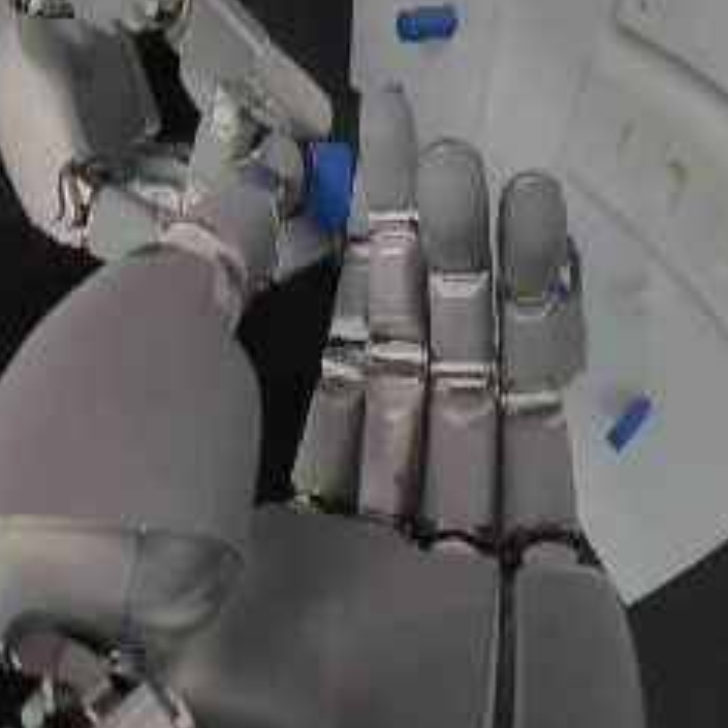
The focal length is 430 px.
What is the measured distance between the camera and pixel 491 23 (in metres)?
0.197

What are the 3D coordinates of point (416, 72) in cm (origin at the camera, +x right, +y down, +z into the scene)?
(4.2, -15.9, 25.9)

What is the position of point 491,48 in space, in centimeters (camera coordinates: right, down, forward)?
(8.0, -14.0, 20.7)

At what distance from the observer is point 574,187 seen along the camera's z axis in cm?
20.6

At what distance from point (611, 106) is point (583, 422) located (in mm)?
154

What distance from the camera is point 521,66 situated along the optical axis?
0.202 meters

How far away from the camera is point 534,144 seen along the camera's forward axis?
21.7 cm

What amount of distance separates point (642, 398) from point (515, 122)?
0.472 ft

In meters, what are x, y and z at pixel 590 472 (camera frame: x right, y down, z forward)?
(0.151, 0.061, 0.261)

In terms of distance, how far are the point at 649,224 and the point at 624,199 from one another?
0.016m

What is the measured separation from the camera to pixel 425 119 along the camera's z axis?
270 millimetres

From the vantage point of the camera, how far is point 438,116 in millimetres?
259

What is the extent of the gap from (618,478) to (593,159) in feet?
0.506

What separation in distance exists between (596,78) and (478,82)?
0.077 meters

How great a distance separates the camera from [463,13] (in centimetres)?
20.6

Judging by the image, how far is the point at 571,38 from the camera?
170mm

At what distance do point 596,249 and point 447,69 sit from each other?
4.95 inches

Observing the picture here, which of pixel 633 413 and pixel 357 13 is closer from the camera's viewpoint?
pixel 633 413

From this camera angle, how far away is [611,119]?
16.5 cm
